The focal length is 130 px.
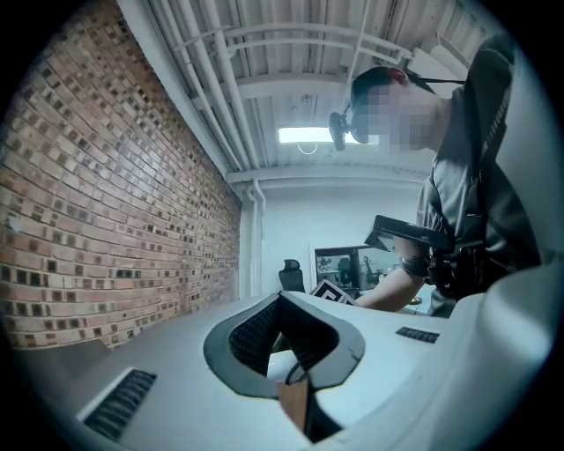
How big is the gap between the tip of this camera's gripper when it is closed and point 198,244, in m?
1.44

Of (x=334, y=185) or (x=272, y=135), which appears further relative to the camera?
(x=334, y=185)

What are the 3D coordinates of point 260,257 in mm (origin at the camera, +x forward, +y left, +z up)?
(2174, 377, -568)

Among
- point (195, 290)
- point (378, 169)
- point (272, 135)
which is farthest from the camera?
point (378, 169)

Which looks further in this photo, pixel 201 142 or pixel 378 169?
pixel 378 169

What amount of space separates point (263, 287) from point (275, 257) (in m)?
0.57

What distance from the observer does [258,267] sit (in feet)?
7.03

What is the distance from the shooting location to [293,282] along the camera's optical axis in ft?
6.75

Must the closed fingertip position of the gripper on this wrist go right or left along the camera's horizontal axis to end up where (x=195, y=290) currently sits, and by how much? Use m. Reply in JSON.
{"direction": "left", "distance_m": 0.868}

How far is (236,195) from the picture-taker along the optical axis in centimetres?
239.4

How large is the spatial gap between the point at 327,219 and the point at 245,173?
168.2 cm

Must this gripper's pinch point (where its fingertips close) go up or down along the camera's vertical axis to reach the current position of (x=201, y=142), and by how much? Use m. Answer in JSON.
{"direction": "up", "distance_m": 0.961}

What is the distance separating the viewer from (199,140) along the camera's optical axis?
1175mm

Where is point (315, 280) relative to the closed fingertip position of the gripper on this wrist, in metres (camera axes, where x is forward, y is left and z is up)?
(2.115, -0.578, -0.958)

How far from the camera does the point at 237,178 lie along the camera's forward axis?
1.95 meters

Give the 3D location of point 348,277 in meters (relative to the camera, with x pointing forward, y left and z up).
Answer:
(2.352, -1.283, -1.044)

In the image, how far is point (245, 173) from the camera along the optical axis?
1.96 metres

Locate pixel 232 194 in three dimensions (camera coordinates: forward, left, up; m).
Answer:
(2.181, 0.873, 0.511)

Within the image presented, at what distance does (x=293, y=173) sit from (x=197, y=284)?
1.92 metres

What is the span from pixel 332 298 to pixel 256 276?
82.61 inches

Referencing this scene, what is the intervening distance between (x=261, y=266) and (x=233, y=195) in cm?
132.4

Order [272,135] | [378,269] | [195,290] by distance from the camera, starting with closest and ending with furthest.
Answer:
1. [195,290]
2. [272,135]
3. [378,269]

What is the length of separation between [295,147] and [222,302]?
2497mm

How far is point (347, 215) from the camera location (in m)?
2.48

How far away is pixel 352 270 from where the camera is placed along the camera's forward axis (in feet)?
7.78

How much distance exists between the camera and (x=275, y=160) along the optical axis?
2131 millimetres

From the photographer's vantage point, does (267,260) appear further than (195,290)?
Yes
